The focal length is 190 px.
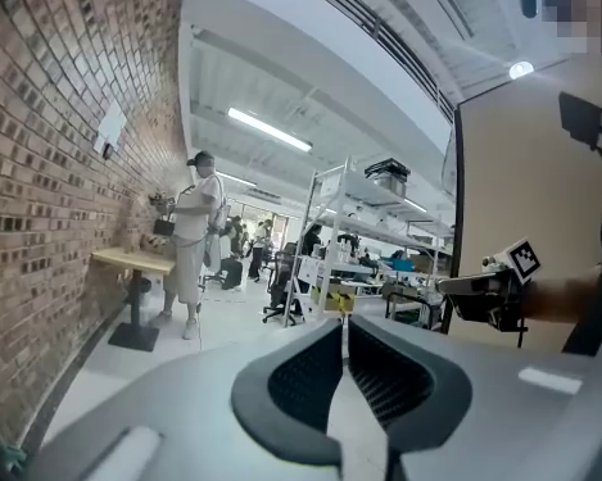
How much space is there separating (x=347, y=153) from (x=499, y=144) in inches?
117.92

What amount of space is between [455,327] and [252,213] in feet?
15.037

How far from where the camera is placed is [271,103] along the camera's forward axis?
2272 mm

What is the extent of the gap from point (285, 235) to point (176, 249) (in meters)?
2.971

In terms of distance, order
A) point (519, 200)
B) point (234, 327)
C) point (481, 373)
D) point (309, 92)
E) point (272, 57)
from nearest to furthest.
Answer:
point (481, 373)
point (519, 200)
point (272, 57)
point (309, 92)
point (234, 327)

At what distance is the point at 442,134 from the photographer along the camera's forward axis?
1.703 meters

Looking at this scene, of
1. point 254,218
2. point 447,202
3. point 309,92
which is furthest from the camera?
point 254,218

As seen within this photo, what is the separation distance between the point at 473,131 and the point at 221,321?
2.860m

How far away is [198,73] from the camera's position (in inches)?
73.92

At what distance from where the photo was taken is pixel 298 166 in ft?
13.442

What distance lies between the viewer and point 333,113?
2.194 m

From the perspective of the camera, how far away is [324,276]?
1561mm

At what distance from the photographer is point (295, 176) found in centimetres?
469.1

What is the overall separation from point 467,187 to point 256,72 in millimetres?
2423

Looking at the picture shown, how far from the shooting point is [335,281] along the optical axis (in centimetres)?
195.5

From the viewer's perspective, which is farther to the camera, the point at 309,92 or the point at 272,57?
the point at 309,92

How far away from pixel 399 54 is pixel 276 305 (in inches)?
142.87

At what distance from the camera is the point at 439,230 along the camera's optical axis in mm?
2650

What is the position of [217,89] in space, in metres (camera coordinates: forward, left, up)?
(2.150, 1.227, 1.982)

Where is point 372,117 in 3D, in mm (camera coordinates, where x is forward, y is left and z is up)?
(1611, -680, 1241)

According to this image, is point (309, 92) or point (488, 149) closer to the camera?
point (488, 149)

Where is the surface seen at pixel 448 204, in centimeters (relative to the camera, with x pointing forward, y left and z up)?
(325.5, -306.5, 71.6)

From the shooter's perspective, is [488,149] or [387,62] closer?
[488,149]
